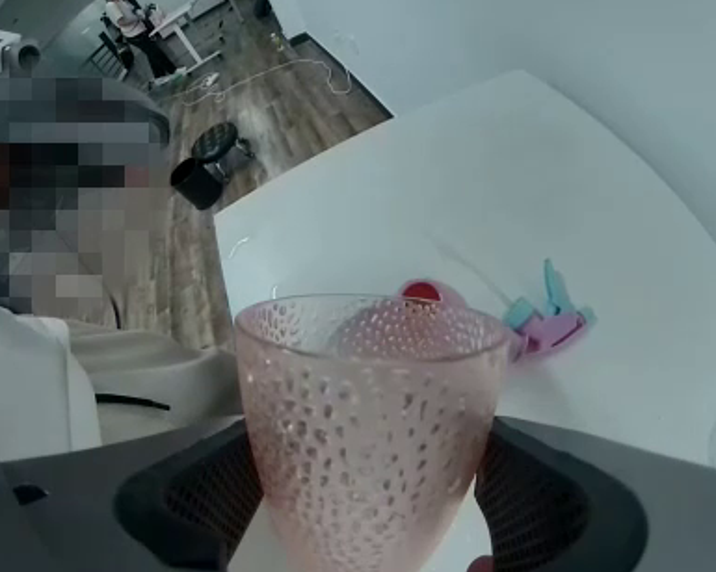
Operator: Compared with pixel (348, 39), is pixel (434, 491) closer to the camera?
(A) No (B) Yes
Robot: B
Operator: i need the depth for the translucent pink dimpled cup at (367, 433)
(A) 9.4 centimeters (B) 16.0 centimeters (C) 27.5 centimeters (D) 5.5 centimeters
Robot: D
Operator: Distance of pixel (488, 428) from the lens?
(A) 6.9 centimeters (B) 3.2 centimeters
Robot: A
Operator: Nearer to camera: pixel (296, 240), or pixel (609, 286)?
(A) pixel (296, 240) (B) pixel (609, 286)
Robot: B
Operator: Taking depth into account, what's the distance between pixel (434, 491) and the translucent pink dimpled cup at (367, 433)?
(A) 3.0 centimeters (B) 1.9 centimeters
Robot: A
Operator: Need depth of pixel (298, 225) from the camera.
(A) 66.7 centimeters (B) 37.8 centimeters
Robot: B
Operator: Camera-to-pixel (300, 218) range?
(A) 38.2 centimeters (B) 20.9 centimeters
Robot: A
